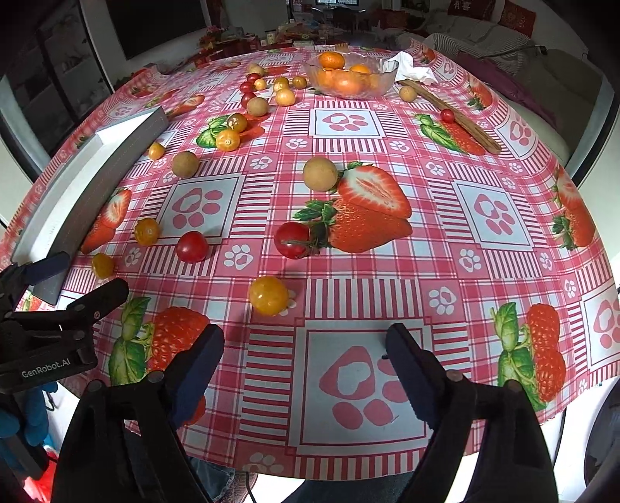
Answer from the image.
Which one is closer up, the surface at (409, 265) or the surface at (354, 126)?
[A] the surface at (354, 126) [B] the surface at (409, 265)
B
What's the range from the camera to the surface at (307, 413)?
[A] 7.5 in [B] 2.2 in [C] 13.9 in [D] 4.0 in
D
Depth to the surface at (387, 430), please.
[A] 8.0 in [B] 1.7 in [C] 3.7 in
C
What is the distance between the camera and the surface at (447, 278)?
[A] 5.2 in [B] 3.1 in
A
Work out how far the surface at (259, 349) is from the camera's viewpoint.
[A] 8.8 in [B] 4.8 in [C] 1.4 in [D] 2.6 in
B
